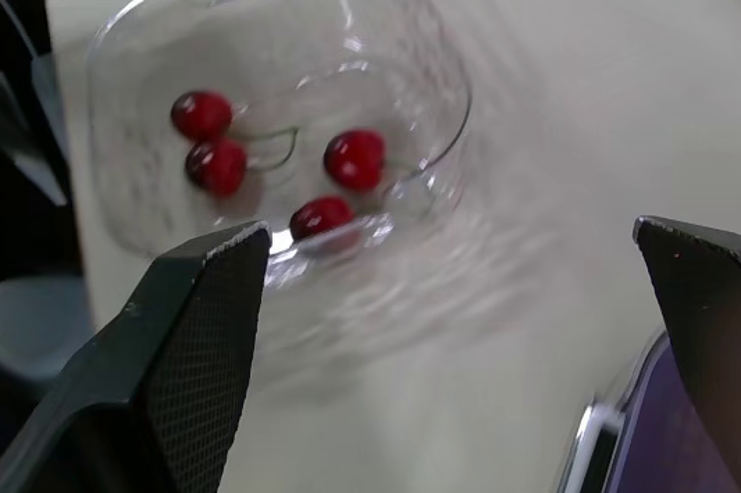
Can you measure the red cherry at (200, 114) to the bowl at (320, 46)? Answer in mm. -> Around 83 millimetres
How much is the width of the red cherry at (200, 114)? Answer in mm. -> Around 30 millimetres
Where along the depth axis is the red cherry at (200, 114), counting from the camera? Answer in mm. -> Around 288 millimetres
